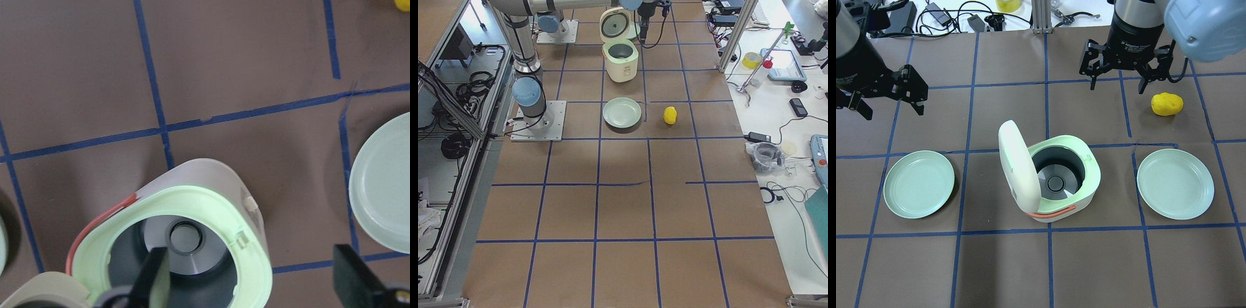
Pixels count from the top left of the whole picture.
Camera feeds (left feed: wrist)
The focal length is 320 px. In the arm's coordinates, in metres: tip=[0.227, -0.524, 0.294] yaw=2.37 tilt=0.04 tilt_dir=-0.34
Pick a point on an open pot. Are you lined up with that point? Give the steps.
Open pot: at (183, 240)
Going straight down, the gripper lands at: (242, 158)
Offset right in the image ≈ -0.080 m
Offset up in the image ≈ -0.101 m
Image right, in the arm's axes = (cos(yaw), sin(yaw)) = (cos(2.37), sin(2.37)) = (-0.717, 0.697)
Image up, in the arm's axes = (-sin(yaw), cos(yaw)) = (-0.697, -0.717)
Move = offset right · image right + offset up · image up = -0.080 · (-0.717, 0.697) + (-0.101) · (-0.697, -0.717) = (0.128, 0.017) m
New position = tip + move = (0.227, -0.524) + (0.128, 0.017) = (0.355, -0.507) m
Length of the move = √(0.128² + 0.017²) = 0.129 m
Lined up (within 0.02 m)? 0.129 ≥ 0.02, so no
